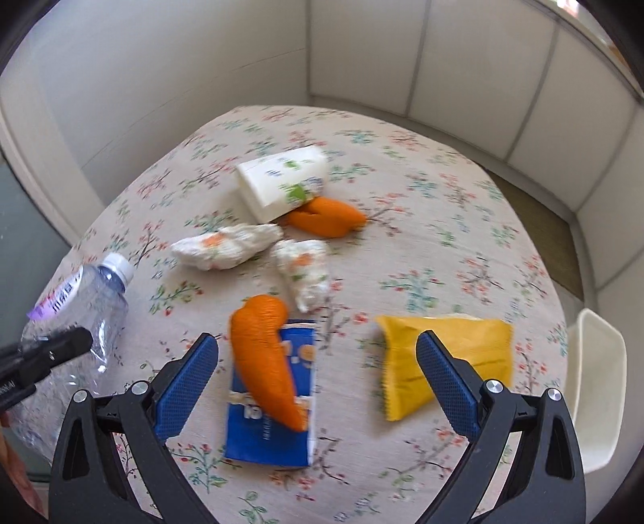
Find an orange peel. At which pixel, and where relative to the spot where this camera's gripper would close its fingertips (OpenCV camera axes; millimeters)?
(266, 359), offset (-30, 17, 5)

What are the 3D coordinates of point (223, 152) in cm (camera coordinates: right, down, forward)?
(-12.4, -15.1, 29.1)

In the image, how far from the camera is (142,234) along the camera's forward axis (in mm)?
226

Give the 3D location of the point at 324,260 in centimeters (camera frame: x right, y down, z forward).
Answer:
(0.5, -0.5, 18.7)

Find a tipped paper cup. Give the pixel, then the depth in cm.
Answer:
[282, 186], 19.9 cm

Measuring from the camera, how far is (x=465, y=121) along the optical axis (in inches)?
24.75

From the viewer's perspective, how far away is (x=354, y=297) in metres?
0.194

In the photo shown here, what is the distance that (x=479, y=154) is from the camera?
70.6 cm

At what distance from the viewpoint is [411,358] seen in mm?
153

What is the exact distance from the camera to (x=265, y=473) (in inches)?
4.83

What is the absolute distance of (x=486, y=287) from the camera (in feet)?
0.652

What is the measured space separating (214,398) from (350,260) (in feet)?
0.509

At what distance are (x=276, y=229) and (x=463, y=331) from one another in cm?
16.9

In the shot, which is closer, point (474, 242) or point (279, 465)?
point (279, 465)

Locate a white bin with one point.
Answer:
(596, 395)

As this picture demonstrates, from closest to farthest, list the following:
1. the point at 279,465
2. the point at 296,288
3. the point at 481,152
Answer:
the point at 279,465 < the point at 296,288 < the point at 481,152

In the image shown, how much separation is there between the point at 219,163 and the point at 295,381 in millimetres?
266

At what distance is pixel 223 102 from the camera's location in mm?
516

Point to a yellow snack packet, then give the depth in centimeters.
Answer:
(477, 346), 15.0 centimeters

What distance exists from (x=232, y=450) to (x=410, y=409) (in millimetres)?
118

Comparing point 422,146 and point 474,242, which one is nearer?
point 474,242

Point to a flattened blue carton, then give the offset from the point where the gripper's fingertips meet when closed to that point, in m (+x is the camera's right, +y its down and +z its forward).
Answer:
(274, 435), offset (-0.027, 0.068, -0.003)
